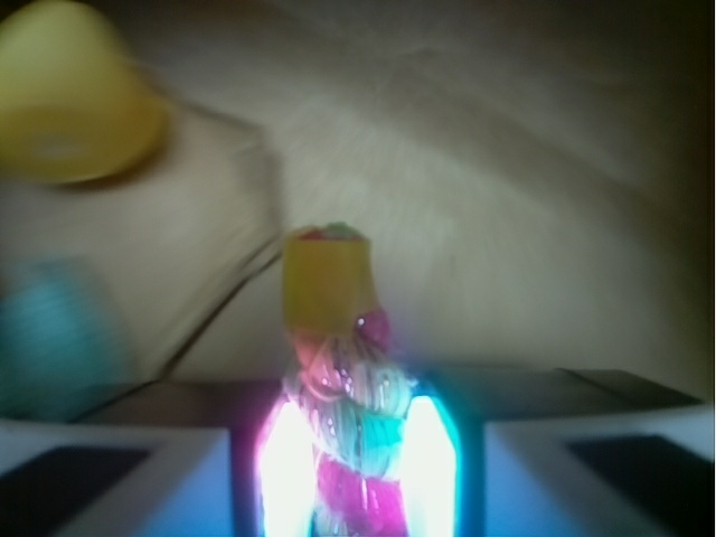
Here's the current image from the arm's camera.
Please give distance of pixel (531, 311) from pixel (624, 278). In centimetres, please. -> 2.8 cm
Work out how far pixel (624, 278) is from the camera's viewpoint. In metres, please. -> 0.093 m
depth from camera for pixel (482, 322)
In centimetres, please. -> 9.0 cm
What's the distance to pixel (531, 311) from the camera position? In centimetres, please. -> 9.1 cm
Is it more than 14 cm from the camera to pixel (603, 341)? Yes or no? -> no
